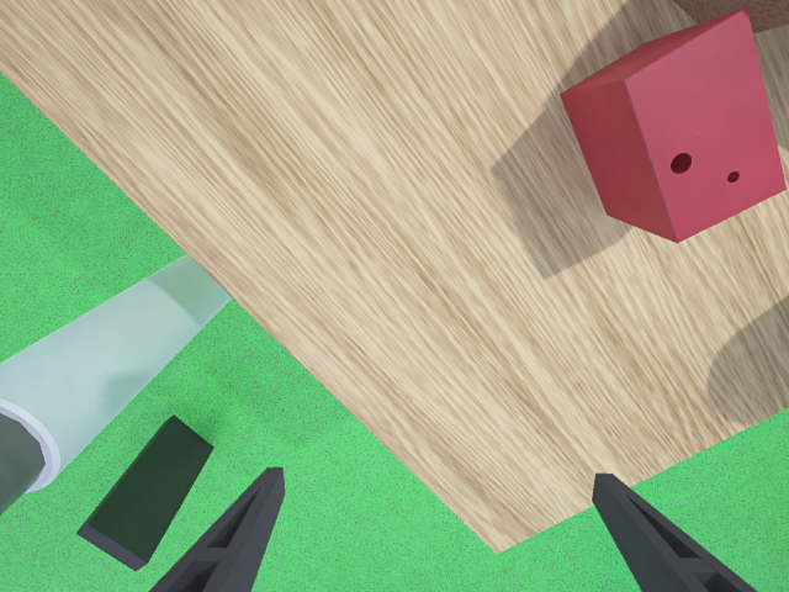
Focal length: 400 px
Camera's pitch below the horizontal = 68°
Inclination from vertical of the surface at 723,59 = 90°
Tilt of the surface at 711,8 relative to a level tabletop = 90°
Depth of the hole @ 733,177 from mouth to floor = 0.004 metres
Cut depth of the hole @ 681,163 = 0.010 metres
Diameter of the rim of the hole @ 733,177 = 0.005 metres
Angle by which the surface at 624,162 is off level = 90°
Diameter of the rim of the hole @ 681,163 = 0.008 metres
